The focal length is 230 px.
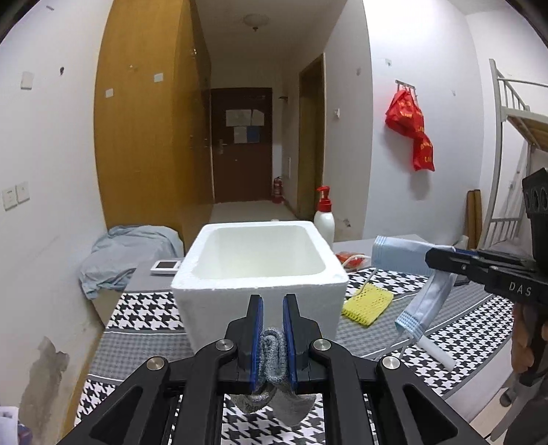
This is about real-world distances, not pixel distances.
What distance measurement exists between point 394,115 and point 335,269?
4.694 feet

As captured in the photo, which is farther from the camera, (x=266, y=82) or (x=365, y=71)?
(x=266, y=82)

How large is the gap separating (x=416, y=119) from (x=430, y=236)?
108.5 cm

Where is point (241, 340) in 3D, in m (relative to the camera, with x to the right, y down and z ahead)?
(-0.013, 0.047, 0.081)

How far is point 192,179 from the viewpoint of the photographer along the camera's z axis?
194.2cm

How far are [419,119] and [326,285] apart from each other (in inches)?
62.68

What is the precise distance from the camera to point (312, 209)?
3.060 metres

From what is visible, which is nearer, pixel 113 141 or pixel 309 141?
pixel 113 141

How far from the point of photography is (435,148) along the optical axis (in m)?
1.429

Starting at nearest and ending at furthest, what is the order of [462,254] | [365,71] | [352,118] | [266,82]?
[462,254], [365,71], [352,118], [266,82]

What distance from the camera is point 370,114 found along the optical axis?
1.310m

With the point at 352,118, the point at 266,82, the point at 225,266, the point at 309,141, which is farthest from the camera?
the point at 266,82

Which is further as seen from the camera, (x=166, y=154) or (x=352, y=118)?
(x=352, y=118)

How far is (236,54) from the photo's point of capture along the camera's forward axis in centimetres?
289.3

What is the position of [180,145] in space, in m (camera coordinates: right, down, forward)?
(-0.652, -0.555, 1.426)

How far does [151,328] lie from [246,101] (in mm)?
3869

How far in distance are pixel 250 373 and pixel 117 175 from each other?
1574mm

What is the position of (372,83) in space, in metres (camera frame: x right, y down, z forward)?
(0.654, -0.951, 1.207)

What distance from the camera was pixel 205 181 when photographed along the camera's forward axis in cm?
292.1

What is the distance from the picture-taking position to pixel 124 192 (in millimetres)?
1256

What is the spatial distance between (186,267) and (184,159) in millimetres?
1595

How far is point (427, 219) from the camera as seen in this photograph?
1.640m

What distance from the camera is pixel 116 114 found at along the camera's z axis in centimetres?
106.7
